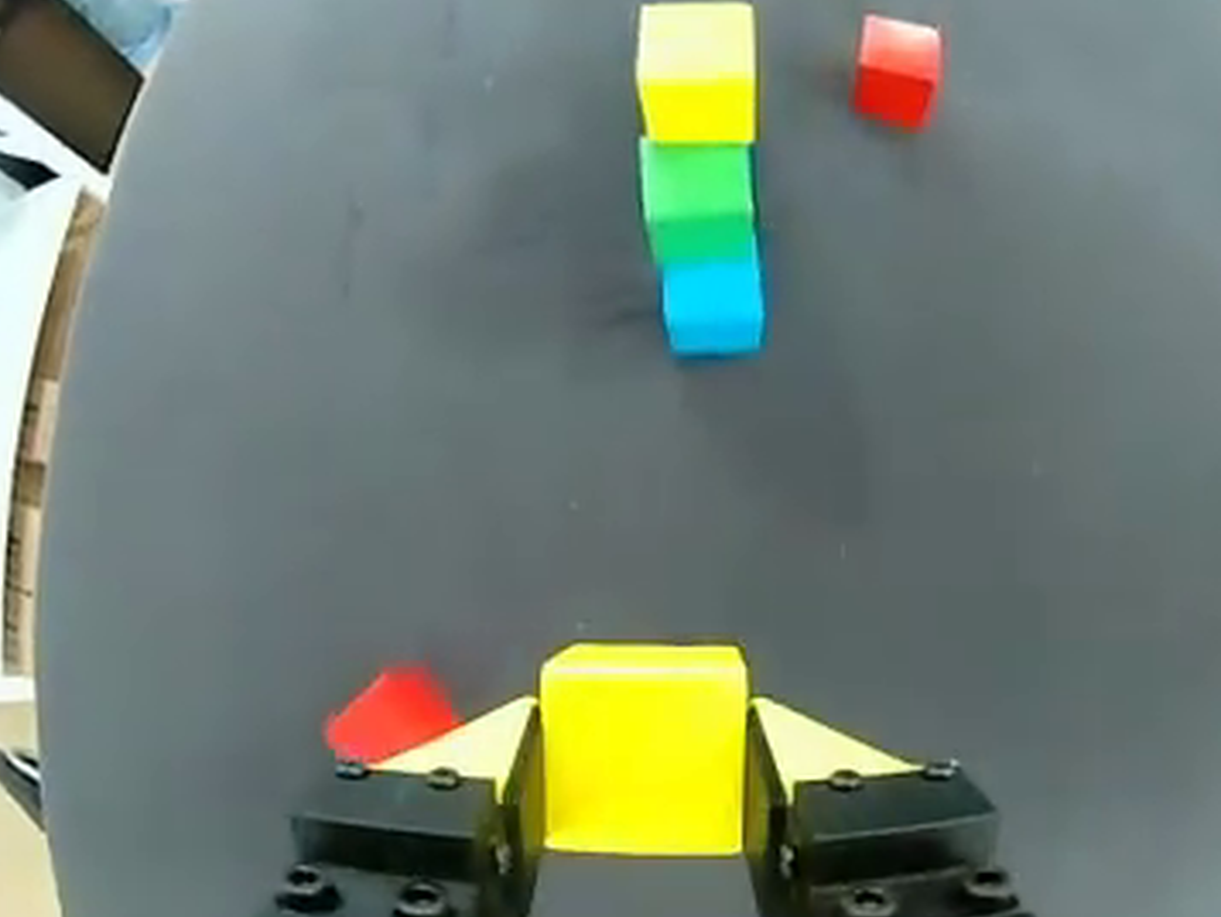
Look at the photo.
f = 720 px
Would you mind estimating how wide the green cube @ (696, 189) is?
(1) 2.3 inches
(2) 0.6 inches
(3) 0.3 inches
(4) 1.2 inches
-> (4)
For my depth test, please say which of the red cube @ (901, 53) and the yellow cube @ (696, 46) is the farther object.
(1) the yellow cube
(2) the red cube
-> (2)
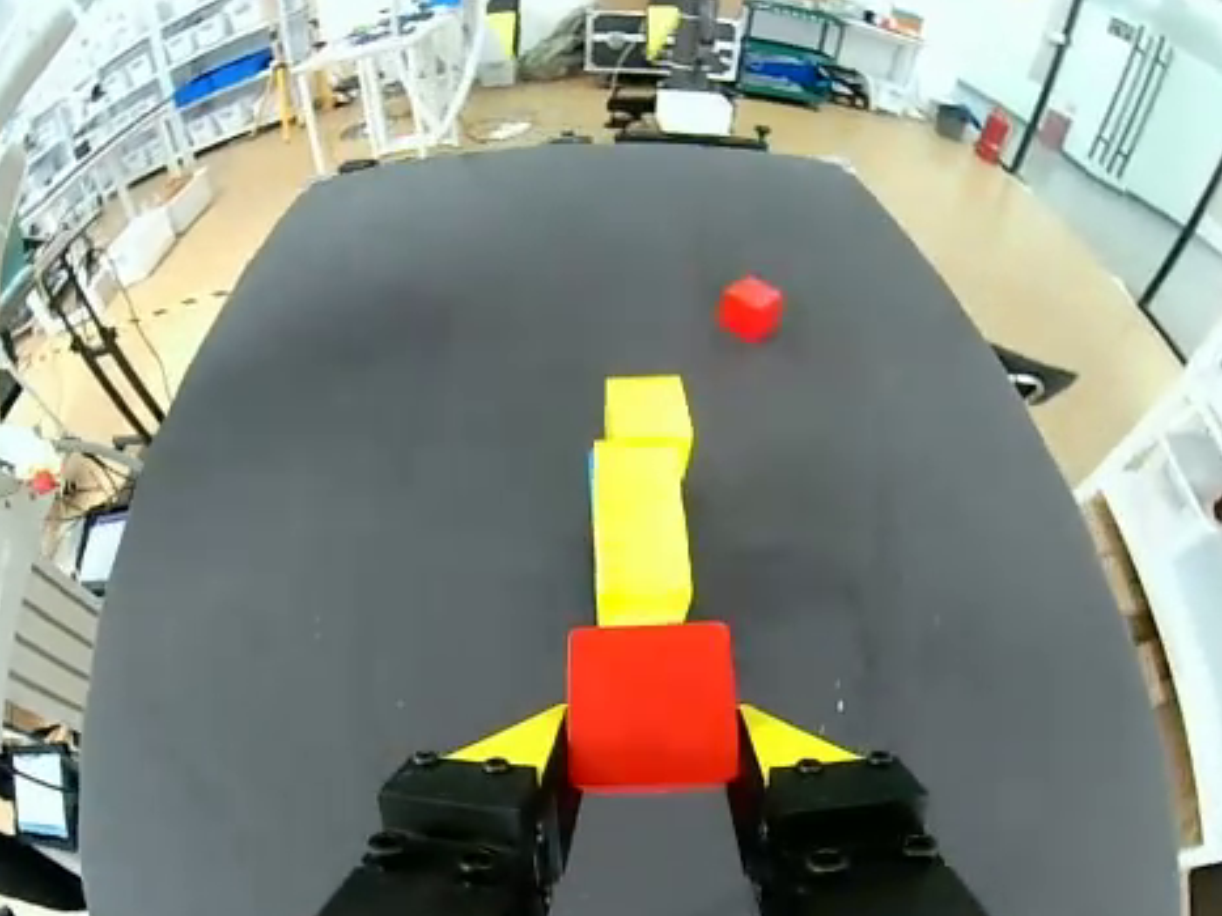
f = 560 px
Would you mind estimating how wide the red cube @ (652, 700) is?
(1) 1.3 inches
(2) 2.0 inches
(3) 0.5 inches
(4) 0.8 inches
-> (1)
